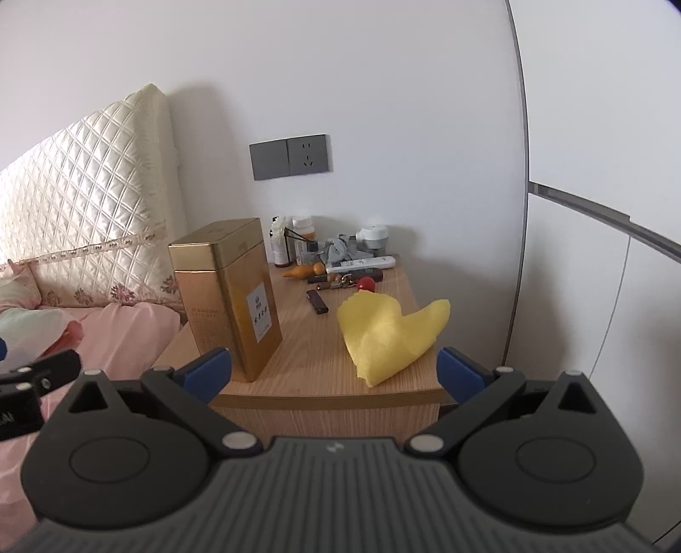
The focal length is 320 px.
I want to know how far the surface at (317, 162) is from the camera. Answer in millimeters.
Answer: About 689 millimeters.
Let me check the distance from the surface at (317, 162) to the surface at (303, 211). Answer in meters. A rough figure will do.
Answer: About 0.12 meters.
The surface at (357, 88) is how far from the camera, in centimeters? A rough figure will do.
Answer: About 62 centimeters.
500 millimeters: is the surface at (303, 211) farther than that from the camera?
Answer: Yes.
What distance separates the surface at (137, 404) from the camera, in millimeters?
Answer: About 73 millimeters.
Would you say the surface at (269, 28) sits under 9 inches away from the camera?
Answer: No.
